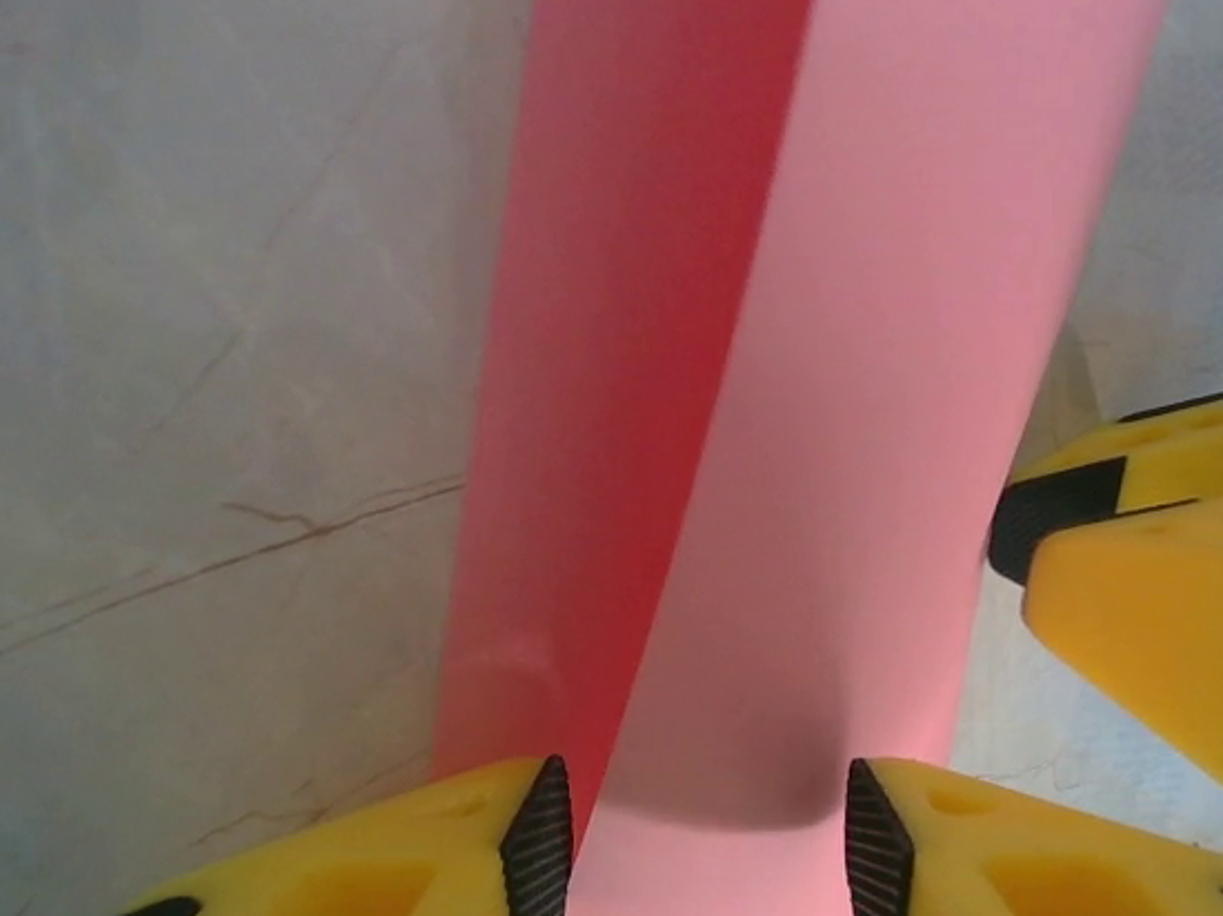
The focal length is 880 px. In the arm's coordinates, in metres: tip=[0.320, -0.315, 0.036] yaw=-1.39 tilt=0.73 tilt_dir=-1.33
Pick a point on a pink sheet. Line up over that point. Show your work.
Pink sheet: at (966, 85)
Where the gripper would land: (611, 724)
Error right in the picture ~ 0.055 m
Error up in the picture ~ 0.070 m
Picture right, in the arm's axes = (cos(yaw), sin(yaw)) = (cos(-1.39), sin(-1.39)) = (0.180, -0.984)
Picture up, in the arm's axes = (-sin(yaw), cos(yaw)) = (0.984, 0.180)
Move = error right * picture right + error up * picture up = 0.055 * (0.180, -0.984) + 0.070 * (0.984, 0.180) = (0.079, -0.042) m
Goal = tip + move = (0.320, -0.315) + (0.079, -0.042) = (0.399, -0.357) m
Length of the move = sqrt(0.079**2 + (-0.042)**2) = 0.089 m
Lined up to begin with (within 0.02 m)? 0.089 >= 0.02, so no
